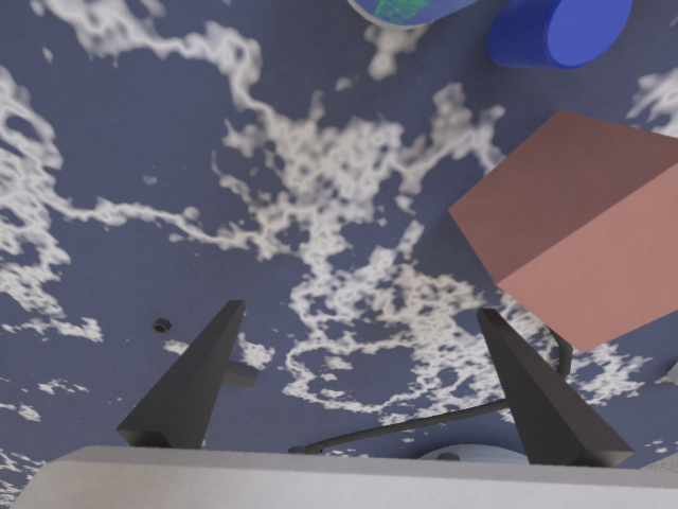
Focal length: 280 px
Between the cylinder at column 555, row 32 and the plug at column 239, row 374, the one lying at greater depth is the plug.
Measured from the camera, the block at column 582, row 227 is 7.9 cm away.
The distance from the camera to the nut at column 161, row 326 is 18.8 cm.
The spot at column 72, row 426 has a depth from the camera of 29.4 cm.
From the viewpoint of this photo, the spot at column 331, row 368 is 21.8 cm away.
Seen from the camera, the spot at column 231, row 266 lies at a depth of 16.4 cm.
